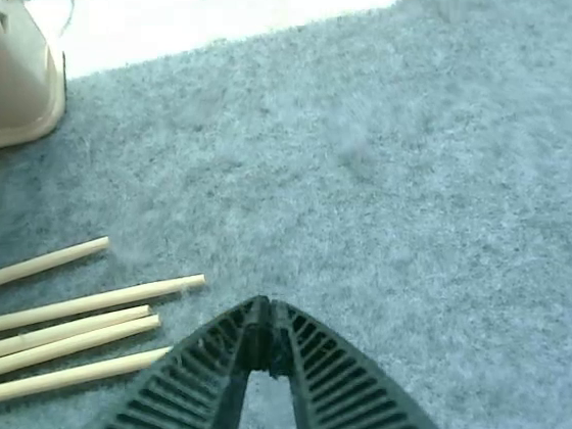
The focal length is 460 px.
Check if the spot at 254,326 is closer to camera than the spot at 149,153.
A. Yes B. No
A.
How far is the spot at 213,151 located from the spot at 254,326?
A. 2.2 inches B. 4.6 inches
B.
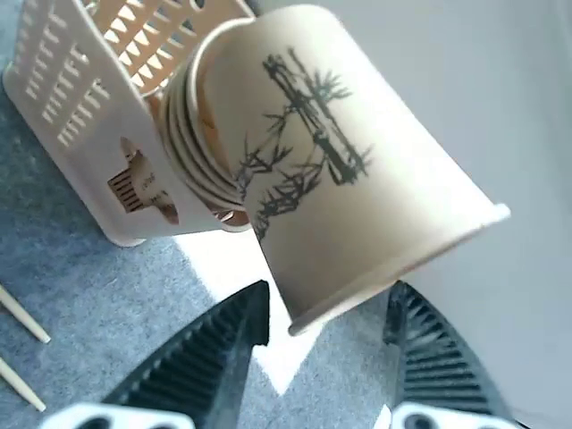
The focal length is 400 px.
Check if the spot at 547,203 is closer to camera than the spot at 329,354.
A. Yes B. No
A.
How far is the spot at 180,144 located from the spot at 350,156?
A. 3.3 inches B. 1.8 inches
A.
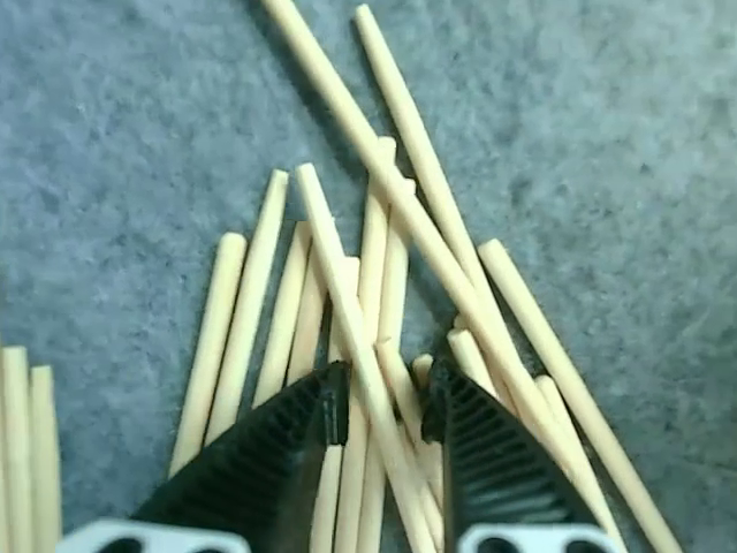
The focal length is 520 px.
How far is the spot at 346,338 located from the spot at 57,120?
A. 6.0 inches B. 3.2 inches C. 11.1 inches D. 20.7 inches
B.
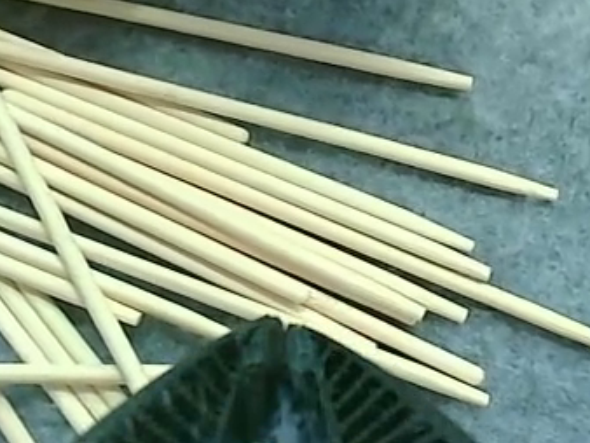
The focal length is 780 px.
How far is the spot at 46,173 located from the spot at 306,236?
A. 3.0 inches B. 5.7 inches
A.
